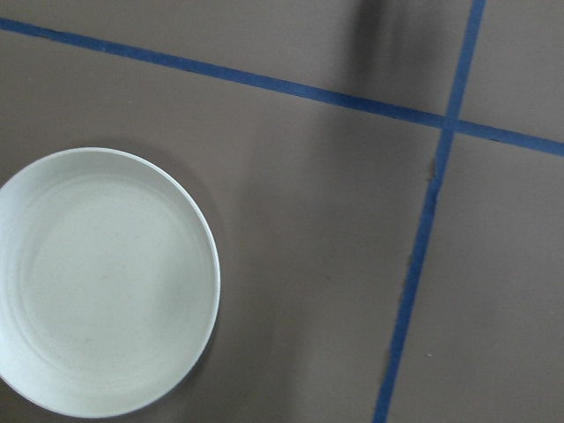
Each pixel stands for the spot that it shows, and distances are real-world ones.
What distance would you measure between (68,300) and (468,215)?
32.7cm

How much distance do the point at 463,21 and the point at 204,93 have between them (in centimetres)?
21.3

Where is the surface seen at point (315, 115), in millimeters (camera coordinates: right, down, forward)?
(25, -75, 325)

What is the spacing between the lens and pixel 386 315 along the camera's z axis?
316mm

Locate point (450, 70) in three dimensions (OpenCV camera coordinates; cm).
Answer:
(13.1, -10.9, 31.7)

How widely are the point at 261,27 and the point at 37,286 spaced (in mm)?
279

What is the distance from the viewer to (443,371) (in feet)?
1.021

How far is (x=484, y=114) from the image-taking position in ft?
1.032

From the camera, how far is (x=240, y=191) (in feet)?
1.081

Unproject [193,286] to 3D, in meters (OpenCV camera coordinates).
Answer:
(-0.071, 0.061, 0.322)

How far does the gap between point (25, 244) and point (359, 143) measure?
28.2 centimetres

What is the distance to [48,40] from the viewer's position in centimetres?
34.6

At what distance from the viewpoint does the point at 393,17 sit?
323mm

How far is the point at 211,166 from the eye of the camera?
0.333 meters

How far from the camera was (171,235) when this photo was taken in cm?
32.7

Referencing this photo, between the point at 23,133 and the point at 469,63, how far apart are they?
371 mm

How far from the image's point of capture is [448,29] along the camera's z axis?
31.9 cm

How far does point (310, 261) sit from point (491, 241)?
13.9cm
